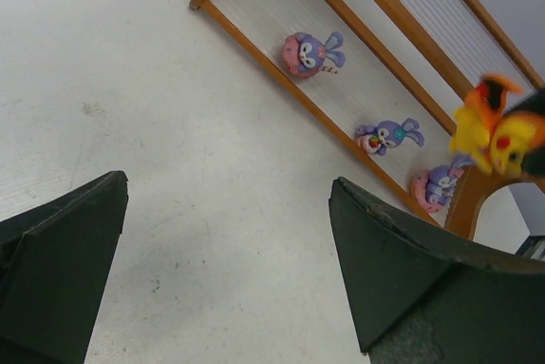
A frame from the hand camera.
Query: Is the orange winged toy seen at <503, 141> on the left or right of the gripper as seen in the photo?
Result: Right.
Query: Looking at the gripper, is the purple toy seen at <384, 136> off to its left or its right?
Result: Right.
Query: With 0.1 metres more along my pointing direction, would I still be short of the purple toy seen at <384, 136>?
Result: Yes.
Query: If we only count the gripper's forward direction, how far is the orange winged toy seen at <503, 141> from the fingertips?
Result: 5.7 centimetres.
